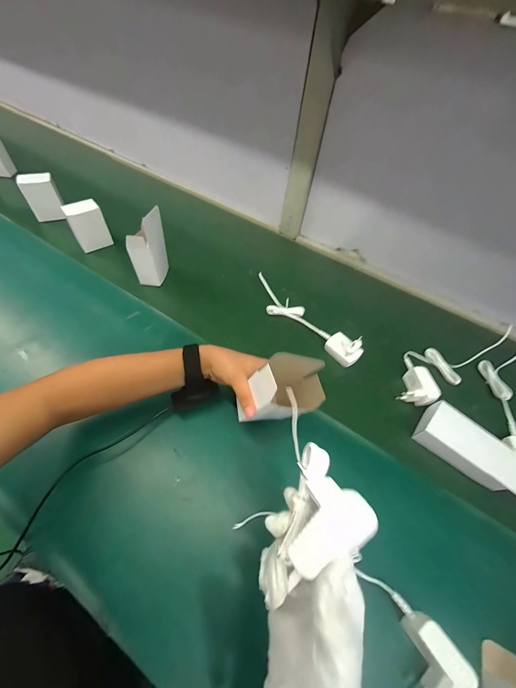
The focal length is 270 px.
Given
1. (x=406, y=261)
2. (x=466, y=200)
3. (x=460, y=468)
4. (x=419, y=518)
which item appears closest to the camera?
(x=419, y=518)

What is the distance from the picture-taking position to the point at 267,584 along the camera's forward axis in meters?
0.194

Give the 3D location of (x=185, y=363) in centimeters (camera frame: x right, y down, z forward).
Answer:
(-9.8, 2.6, 36.4)

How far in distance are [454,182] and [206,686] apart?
0.758 metres

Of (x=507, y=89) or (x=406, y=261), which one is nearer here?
(x=507, y=89)

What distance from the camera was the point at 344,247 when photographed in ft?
2.249

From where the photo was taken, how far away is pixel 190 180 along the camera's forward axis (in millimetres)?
1237

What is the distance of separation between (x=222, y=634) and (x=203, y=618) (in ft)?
0.082

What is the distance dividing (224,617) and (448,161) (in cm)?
72.7

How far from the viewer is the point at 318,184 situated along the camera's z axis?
61.1cm

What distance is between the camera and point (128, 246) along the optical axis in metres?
0.493

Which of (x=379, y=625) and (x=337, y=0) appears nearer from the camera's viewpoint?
(x=379, y=625)

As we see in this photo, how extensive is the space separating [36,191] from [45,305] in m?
0.263

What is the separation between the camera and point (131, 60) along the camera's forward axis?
2.647ft

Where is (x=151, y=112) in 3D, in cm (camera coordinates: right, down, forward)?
(-38.1, -83.1, 97.0)

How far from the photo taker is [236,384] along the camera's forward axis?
35.0cm

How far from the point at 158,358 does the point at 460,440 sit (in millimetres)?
443

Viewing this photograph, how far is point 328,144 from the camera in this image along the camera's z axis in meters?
0.554

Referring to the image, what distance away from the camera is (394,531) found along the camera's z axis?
358 millimetres

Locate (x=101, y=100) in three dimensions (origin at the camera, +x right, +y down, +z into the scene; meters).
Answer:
(-0.552, -0.858, 0.951)

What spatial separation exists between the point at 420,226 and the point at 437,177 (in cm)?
8.1

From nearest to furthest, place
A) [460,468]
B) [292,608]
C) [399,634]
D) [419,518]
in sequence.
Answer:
[292,608], [399,634], [419,518], [460,468]

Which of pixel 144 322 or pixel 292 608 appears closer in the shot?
pixel 292 608
